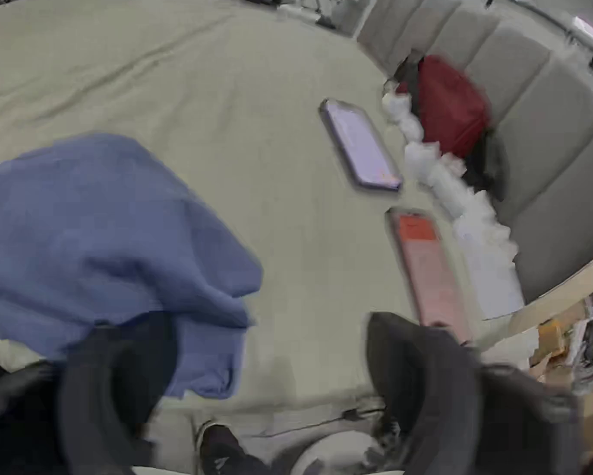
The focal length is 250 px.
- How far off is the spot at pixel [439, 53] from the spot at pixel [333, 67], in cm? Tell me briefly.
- Estimated: 29.5 cm.
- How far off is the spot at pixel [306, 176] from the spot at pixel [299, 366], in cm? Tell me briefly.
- Estimated: 14.6 cm.
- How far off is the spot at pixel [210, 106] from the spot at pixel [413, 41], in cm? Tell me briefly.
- Estimated: 65.6 cm.
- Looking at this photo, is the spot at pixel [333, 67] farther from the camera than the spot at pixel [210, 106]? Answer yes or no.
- yes
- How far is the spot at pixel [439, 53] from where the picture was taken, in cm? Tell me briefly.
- Depth: 42.1 cm.
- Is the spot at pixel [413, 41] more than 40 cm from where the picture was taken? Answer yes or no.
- yes
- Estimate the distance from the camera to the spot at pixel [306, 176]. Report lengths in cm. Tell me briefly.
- 20.4 cm or so.
